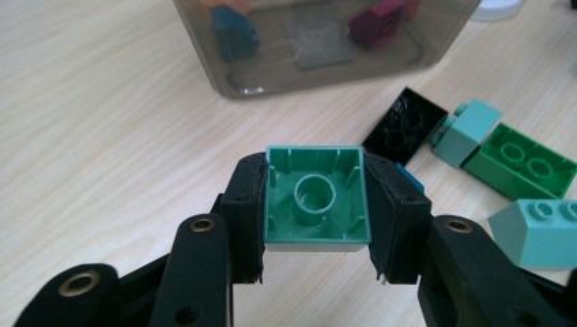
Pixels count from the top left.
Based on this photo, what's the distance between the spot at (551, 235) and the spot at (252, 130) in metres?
About 0.188 m.
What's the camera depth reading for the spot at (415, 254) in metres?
About 0.076 m.
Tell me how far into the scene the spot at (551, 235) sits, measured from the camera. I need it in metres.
About 0.151 m.
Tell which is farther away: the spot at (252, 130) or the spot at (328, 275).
The spot at (252, 130).
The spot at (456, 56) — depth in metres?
About 0.257 m.
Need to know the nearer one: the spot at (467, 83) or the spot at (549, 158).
The spot at (549, 158).
